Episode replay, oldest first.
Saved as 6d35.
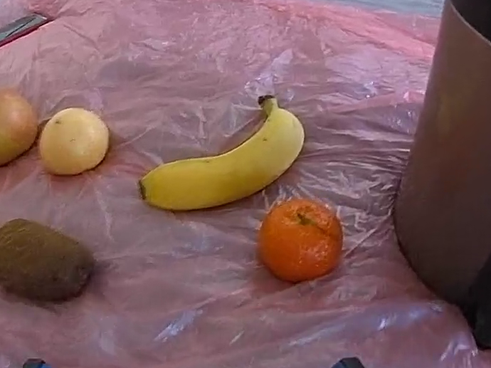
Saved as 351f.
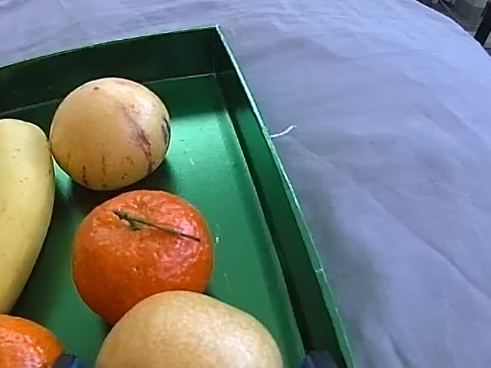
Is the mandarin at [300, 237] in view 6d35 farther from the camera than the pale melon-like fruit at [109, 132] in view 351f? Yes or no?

yes

